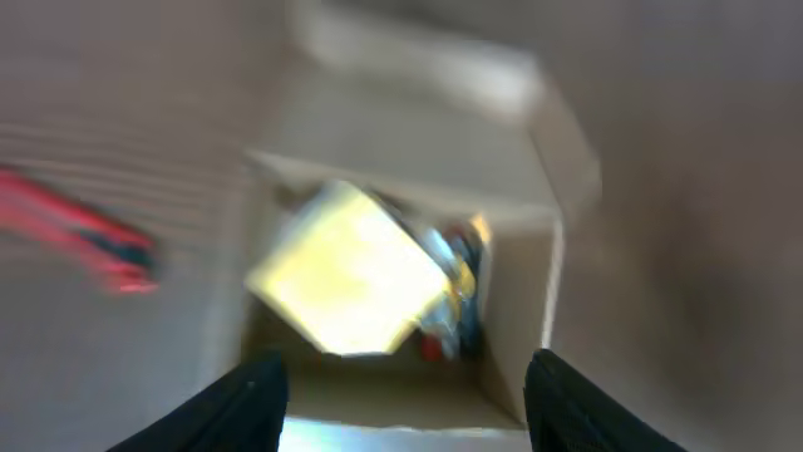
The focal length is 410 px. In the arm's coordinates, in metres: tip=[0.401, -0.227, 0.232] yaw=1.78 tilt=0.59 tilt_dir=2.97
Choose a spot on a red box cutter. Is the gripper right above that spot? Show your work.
Red box cutter: at (40, 214)
Spot straight below the gripper: (343, 306)
Error right in the picture ≈ -0.204 m
Error up in the picture ≈ 0.056 m
Picture right, in the arm's axes = (cos(yaw), sin(yaw)) = (cos(1.78), sin(1.78)) = (-0.208, 0.978)
Picture up, in the arm's axes = (-sin(yaw), cos(yaw)) = (-0.978, -0.208)
Move = error right · picture right + error up · picture up = -0.204 · (-0.208, 0.978) + 0.056 · (-0.978, -0.208) = (-0.012, -0.211) m
Target = tip + move = (0.401, -0.227) + (-0.012, -0.211) = (0.389, -0.438) m
Length of the move = √((-0.012)² + (-0.211)²) = 0.211 m
Lined up (within 0.02 m)? 0.211 ≥ 0.02, so no
